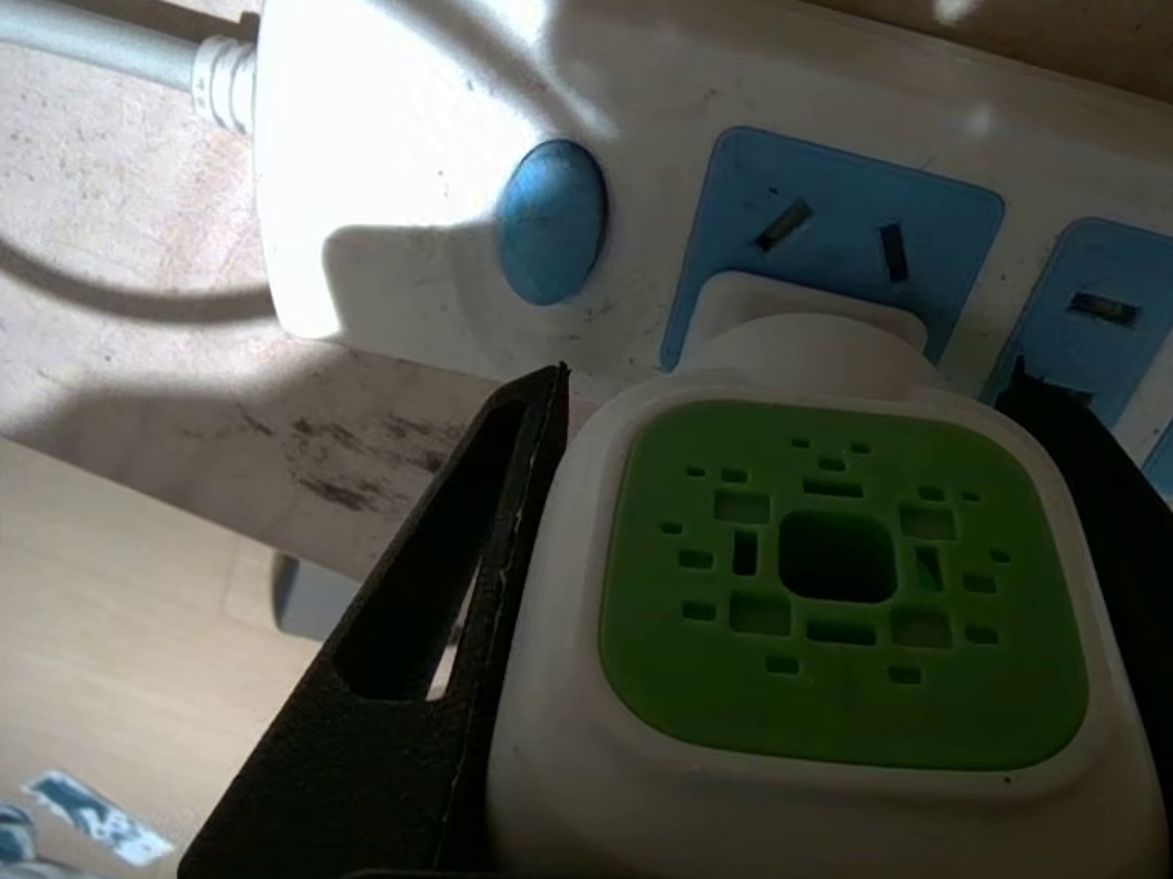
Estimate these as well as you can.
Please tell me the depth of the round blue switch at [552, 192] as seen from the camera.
About 118 millimeters.
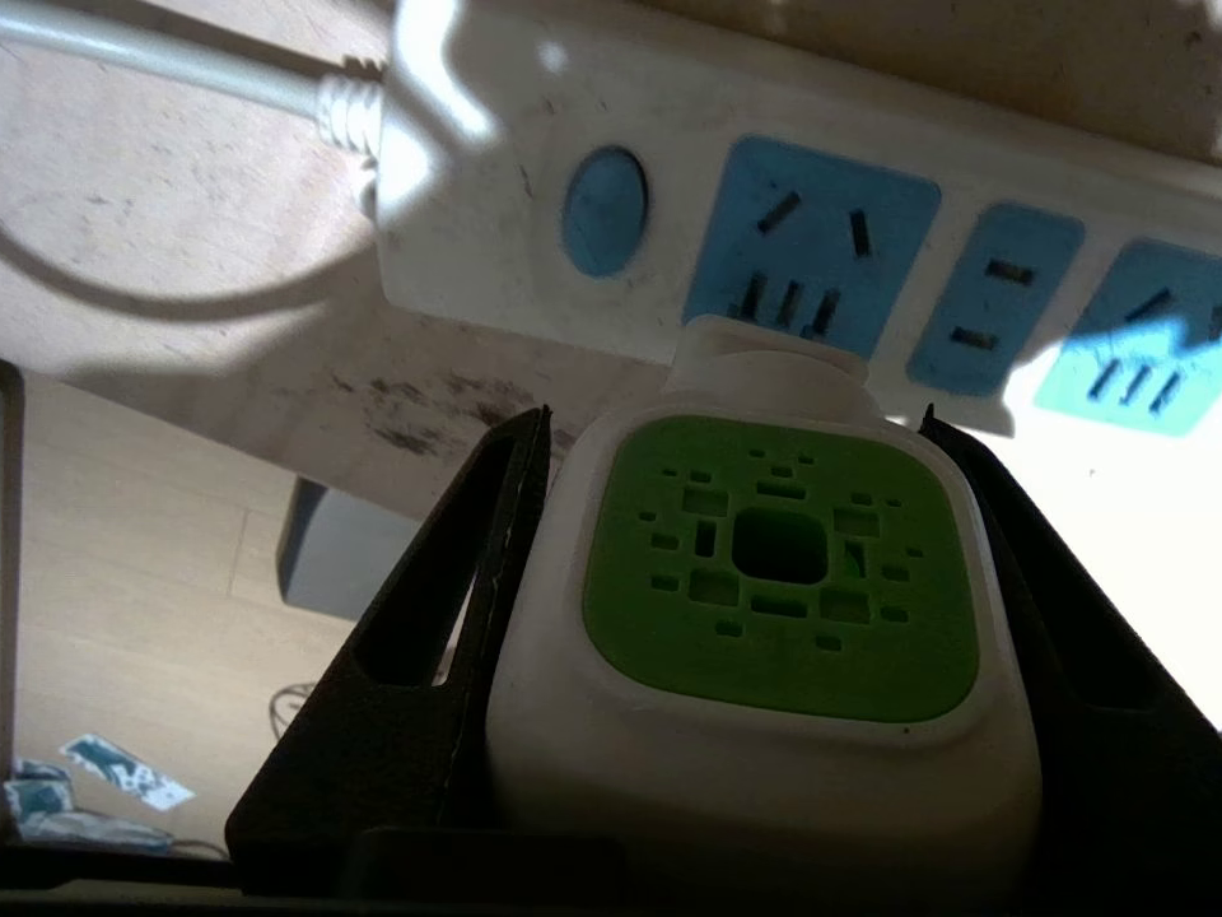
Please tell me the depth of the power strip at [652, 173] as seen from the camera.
About 130 millimeters.
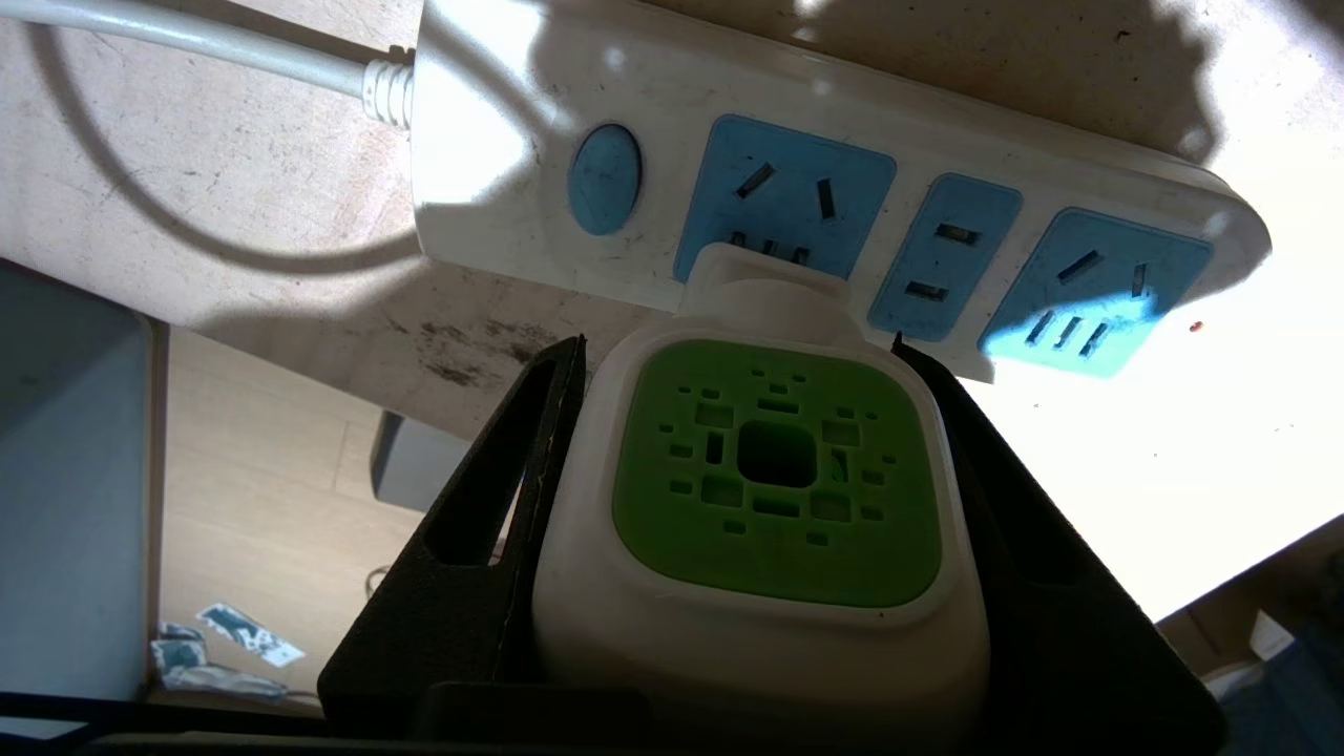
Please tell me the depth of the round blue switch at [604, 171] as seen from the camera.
About 127 millimeters.
